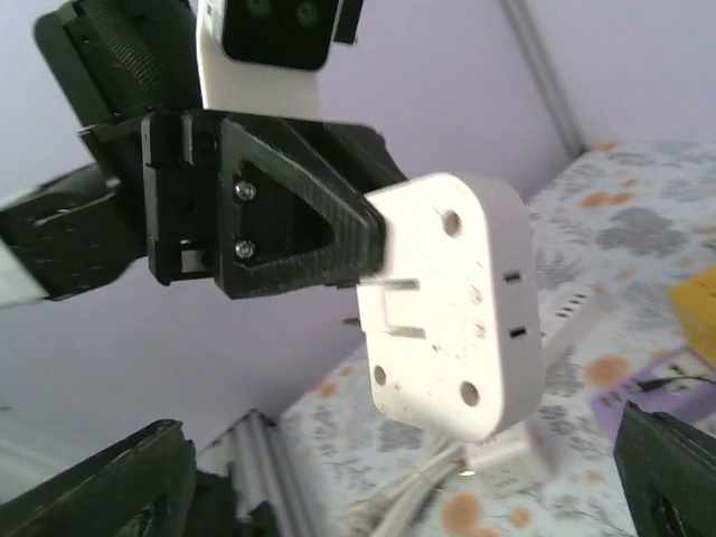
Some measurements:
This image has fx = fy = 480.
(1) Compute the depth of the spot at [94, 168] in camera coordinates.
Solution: Roughly 267 millimetres from the viewpoint.
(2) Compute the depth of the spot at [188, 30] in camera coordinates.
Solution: Roughly 232 millimetres from the viewpoint.
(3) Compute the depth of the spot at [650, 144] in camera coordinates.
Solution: Roughly 707 millimetres from the viewpoint.
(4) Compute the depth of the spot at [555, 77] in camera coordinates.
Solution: Roughly 791 millimetres from the viewpoint.
